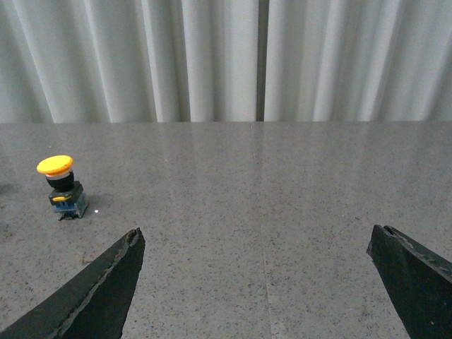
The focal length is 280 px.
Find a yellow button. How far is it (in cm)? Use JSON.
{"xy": [57, 165], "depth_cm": 32.9}
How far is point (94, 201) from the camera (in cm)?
39.7
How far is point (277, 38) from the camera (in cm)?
58.4
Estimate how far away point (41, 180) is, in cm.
44.9
